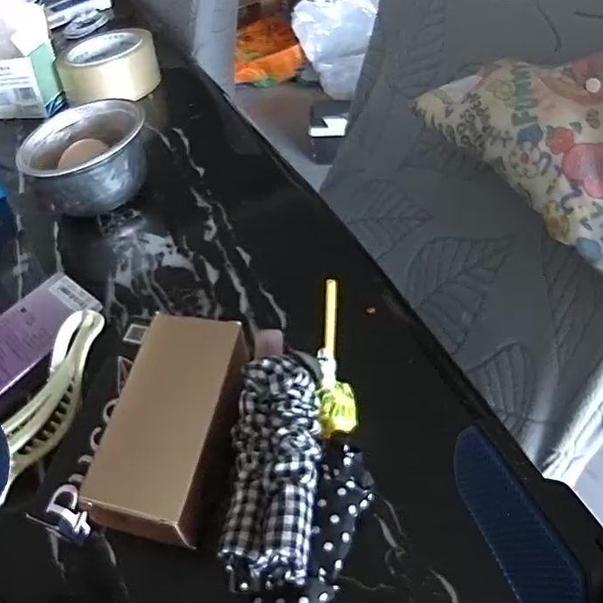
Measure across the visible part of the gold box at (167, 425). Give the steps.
Real span ≈ 5.2 cm
Edge pixels: (111, 414), (230, 439)
Apparent span = sqrt((230 - 111)^2 + (439 - 414)^2) = 122 px
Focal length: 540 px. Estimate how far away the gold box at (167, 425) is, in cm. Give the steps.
Depth = focal length * real span / apparent span = 540 * 5.2 / 122 = 23.0 cm
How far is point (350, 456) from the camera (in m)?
0.208
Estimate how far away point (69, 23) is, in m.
0.719
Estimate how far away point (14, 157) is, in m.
0.475
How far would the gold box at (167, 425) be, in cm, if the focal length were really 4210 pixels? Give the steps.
Depth = focal length * real span / apparent span = 4210 * 5.2 / 122 = 179.4 cm
